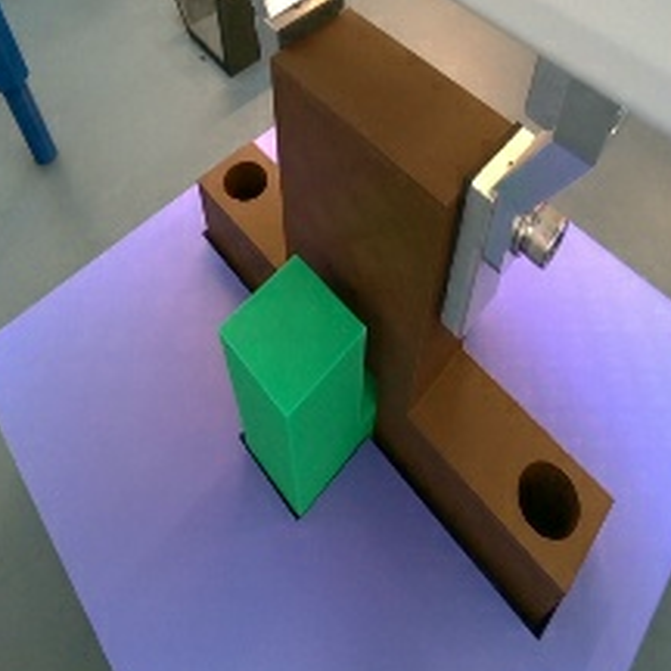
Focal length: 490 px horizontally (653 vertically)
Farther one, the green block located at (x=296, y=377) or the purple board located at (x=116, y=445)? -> purple board
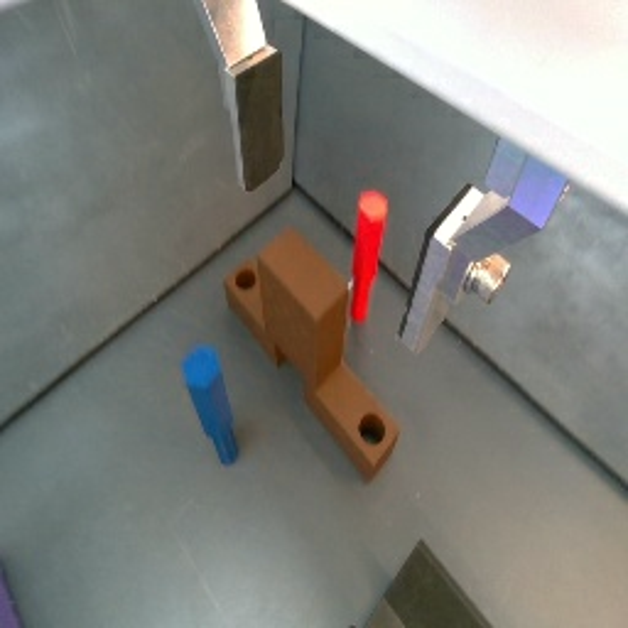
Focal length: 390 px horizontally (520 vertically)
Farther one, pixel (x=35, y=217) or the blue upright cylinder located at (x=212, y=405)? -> pixel (x=35, y=217)
